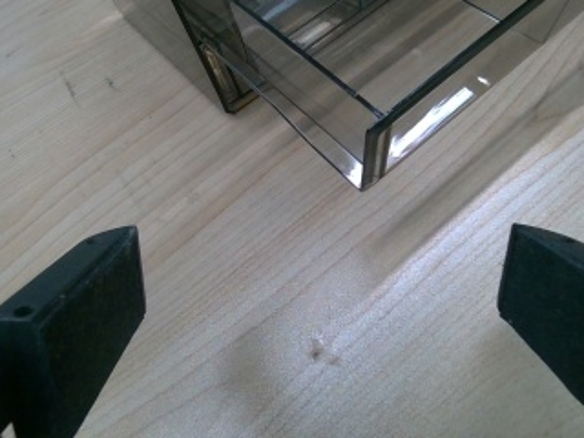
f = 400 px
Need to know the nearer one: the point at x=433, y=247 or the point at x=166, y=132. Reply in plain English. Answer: The nearer one is the point at x=433, y=247.
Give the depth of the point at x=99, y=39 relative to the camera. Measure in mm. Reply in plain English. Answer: About 237mm from the camera.
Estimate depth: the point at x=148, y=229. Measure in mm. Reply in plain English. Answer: Estimated at 159mm.
